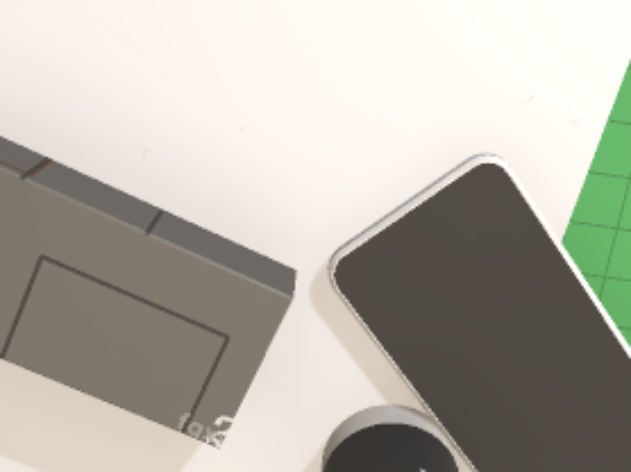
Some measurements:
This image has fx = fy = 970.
Prompt: What is the Euclidean distance between the point at 23,169 and the box at pixel 85,284?
a) 8.6 cm
b) 4.0 cm
c) 1.8 cm
d) 0.9 cm
Response: b) 4.0 cm

Prompt: Let me know the depth of the box at pixel 85,284.
a) 50.4 cm
b) 30.8 cm
Response: b) 30.8 cm

Prompt: What's the depth to the phone at pixel 514,357?
a) 84.4 cm
b) 33.5 cm
c) 53.2 cm
Response: b) 33.5 cm

